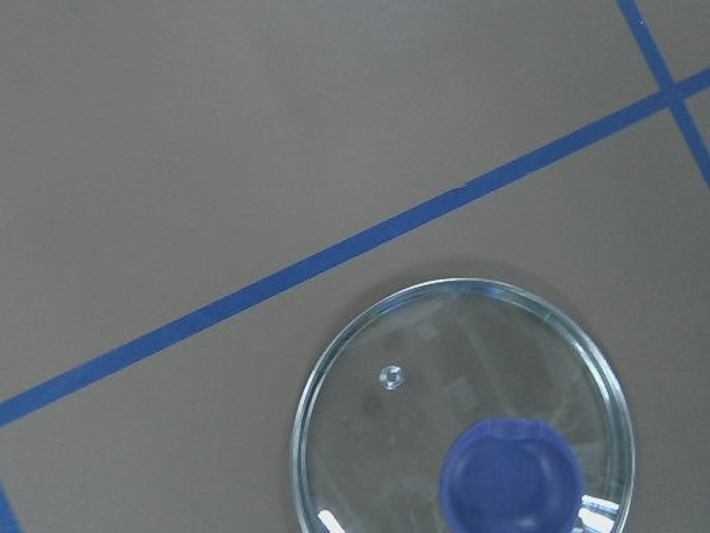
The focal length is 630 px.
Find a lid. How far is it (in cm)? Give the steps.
Location: (462, 409)
Edges: (300, 406), (624, 406)
Size in pixels = 624 - 300 = 324 px
True size ~ 17.2 cm
Depth = focal length * true size / size in pixels = 630 * 17.2 / 324 = 33.4 cm
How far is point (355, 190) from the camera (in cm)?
32.5
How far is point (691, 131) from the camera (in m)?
0.349
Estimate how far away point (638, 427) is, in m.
0.332
